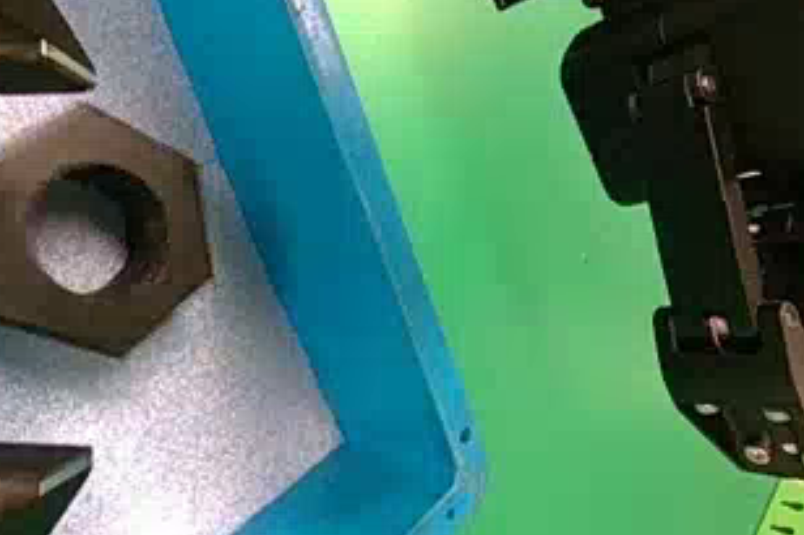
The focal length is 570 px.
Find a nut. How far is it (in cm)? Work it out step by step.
Position in the image: (87, 150)
Edge pixels: (64, 116), (99, 351)
Size in pixels = sqrt((99 - 64)^2 + (351 - 116)^2) = 238 px
True size ≈ 9.4 cm
Distance = focal length * true size / size in pixels = 570 * 9.4 / 238 = 22.5 cm
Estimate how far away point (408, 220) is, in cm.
38.8
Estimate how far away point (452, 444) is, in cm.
26.2
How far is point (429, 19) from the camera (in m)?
0.41
